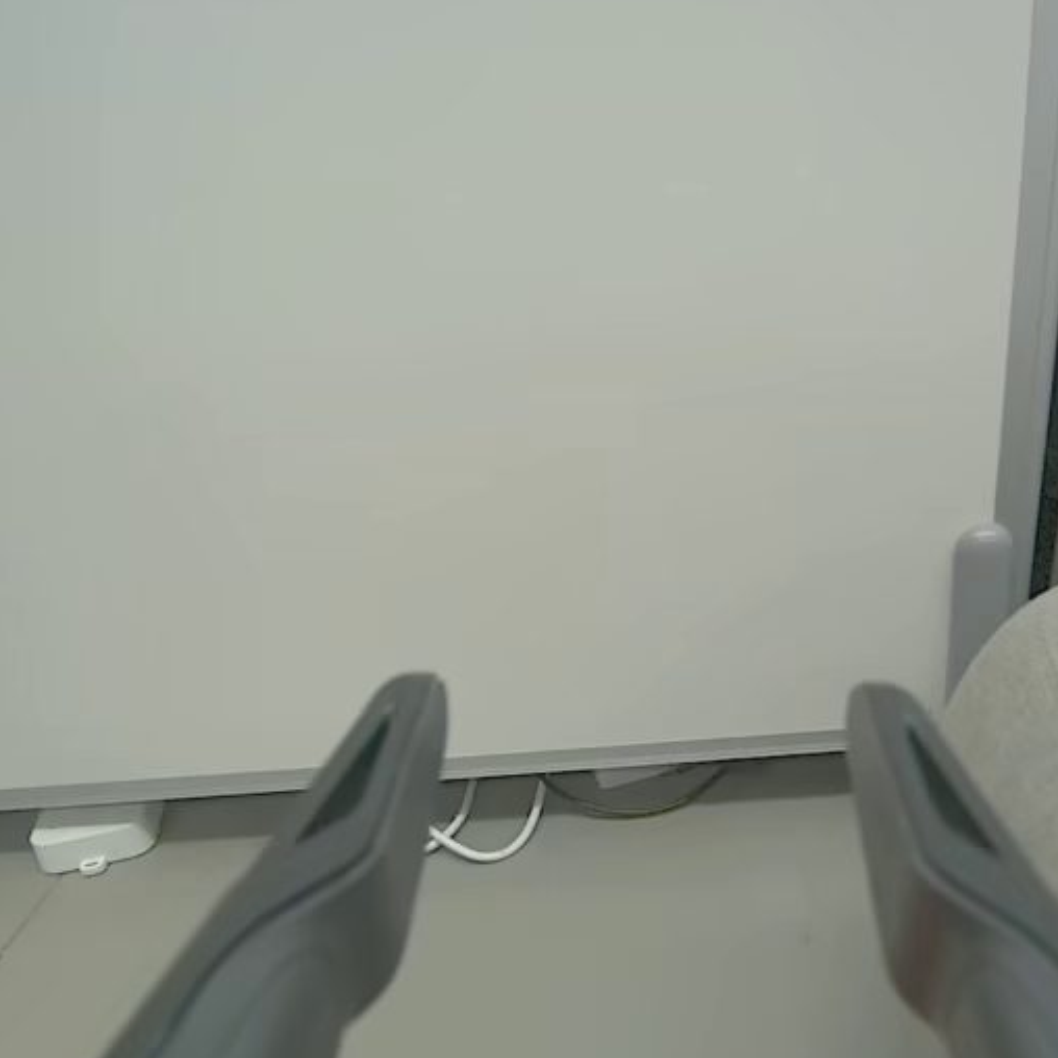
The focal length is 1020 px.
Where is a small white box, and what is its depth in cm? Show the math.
Pixel: (103, 834)
Opposite edges: (32, 844), (157, 835)
Size in pixels = √((157 − 32)² + (844 − 835)²) = 125 px
Real size ≈ 9.9 cm
Depth = focal length × real size / size in pixels = 1020 × 9.9 / 125 = 80.8 cm
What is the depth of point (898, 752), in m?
0.09
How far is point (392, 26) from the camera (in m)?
0.54
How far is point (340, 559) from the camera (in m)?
0.70
